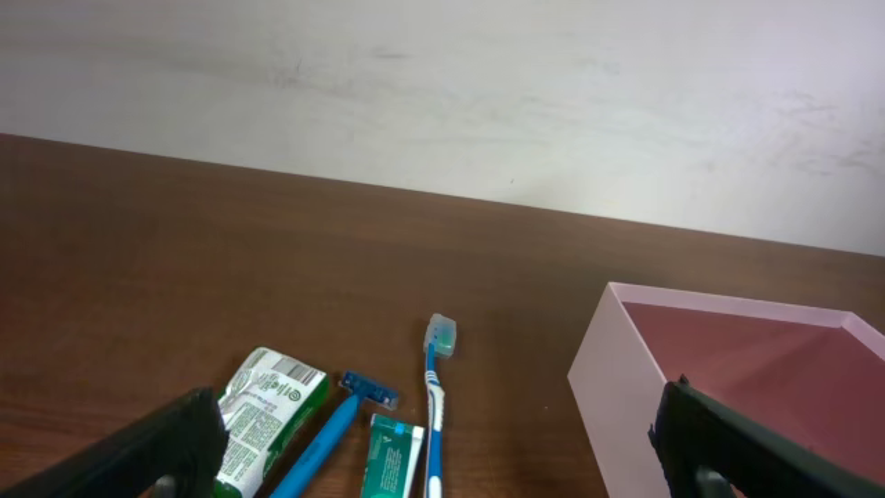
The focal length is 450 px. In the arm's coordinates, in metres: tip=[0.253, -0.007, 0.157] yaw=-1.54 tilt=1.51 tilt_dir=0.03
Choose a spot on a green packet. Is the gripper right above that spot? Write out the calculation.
Green packet: pixel (271, 399)
Spot straight below the gripper: below the image
Error right in the image ≈ -0.077 m
Error up in the image ≈ 0.111 m
Image right, in the arm's axes = (cos(yaw), sin(yaw)) = (cos(-1.54), sin(-1.54)) = (0.031, -1.000)
Image up, in the arm's axes = (-sin(yaw), cos(yaw)) = (1.000, 0.031)
Move = error right · image right + error up · image up = -0.077 · (0.031, -1.000) + 0.111 · (1.000, 0.031) = (0.109, 0.080) m
Goal = tip + move = (0.253, -0.007) + (0.109, 0.080) = (0.362, 0.073) m
Length of the move = √(0.109² + 0.080²) = 0.135 m
Lined up (within 0.02 m)? 0.135 ≥ 0.02, so no
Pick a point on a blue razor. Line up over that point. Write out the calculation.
Blue razor: pixel (367, 389)
Spot straight below the gripper: below the image
Error right in the image ≈ -0.026 m
Error up in the image ≈ 0.148 m
Image right, in the arm's axes = (cos(yaw), sin(yaw)) = (cos(-1.54), sin(-1.54)) = (0.031, -1.000)
Image up, in the arm's axes = (-sin(yaw), cos(yaw)) = (1.000, 0.031)
Move = error right · image right + error up · image up = -0.026 · (0.031, -1.000) + 0.148 · (1.000, 0.031) = (0.147, 0.031) m
Goal = tip + move = (0.253, -0.007) + (0.147, 0.031) = (0.400, 0.024) m
Length of the move = √(0.147² + 0.031²) = 0.150 m
Lined up already (within 0.02 m)? 0.150 ≥ 0.02, so no
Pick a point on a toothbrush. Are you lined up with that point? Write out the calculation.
Toothbrush: pixel (440, 334)
Spot straight below the gripper: below the image
Error right in the image ≈ 0.022 m
Error up in the image ≈ 0.210 m
Image right, in the arm's axes = (cos(yaw), sin(yaw)) = (cos(-1.54), sin(-1.54)) = (0.031, -1.000)
Image up, in the arm's axes = (-sin(yaw), cos(yaw)) = (1.000, 0.031)
Move = error right · image right + error up · image up = 0.022 · (0.031, -1.000) + 0.210 · (1.000, 0.031) = (0.211, -0.015) m
Goal = tip + move = (0.253, -0.007) + (0.211, -0.015) = (0.464, -0.022) m
Length of the move = √(0.211² + (-0.015)²) = 0.212 m
Lined up (within 0.02 m)? 0.212 ≥ 0.02, so no
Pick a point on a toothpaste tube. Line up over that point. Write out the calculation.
Toothpaste tube: pixel (394, 444)
Spot straight below the gripper: below the image
Error right in the image ≈ -0.004 m
Error up in the image ≈ 0.108 m
Image right, in the arm's axes = (cos(yaw), sin(yaw)) = (cos(-1.54), sin(-1.54)) = (0.031, -1.000)
Image up, in the arm's axes = (-sin(yaw), cos(yaw)) = (1.000, 0.031)
Move = error right · image right + error up · image up = -0.004 · (0.031, -1.000) + 0.108 · (1.000, 0.031) = (0.108, 0.007) m
Goal = tip + move = (0.253, -0.007) + (0.108, 0.007) = (0.361, 0.000) m
Length of the move = √(0.108² + 0.007²) = 0.108 m
Lined up already (within 0.02 m)? 0.108 ≥ 0.02, so no
